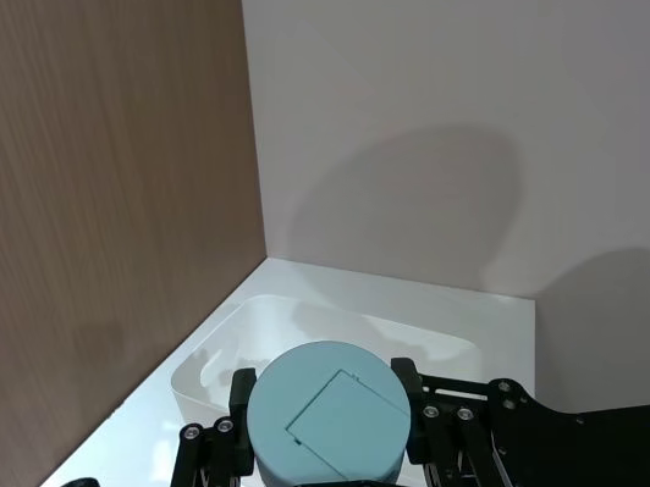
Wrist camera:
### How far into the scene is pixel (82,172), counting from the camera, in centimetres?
51.6 cm

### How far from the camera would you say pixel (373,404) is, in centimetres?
16.0 cm

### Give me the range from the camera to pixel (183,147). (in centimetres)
67.0 cm

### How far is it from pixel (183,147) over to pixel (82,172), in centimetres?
17.8 cm

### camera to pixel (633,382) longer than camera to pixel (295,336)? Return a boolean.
true

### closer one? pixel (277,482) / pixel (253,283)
pixel (277,482)

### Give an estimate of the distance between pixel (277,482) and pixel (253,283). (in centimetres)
74.4 cm

